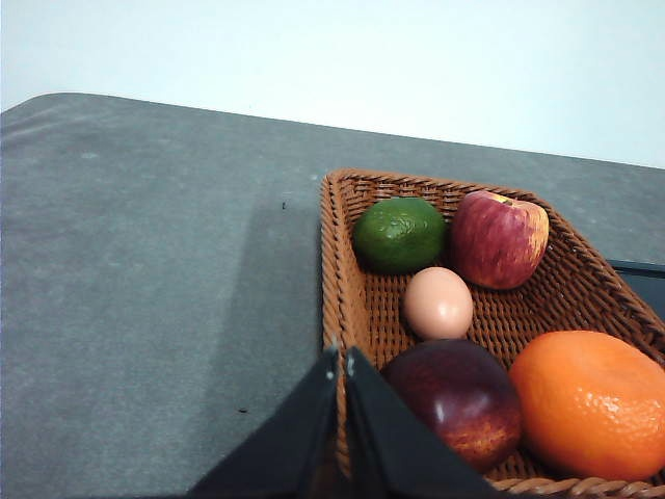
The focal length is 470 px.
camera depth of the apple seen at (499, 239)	33.6 centimetres
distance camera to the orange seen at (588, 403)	20.8 centimetres
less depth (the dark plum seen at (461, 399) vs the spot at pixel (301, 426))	the spot at pixel (301, 426)
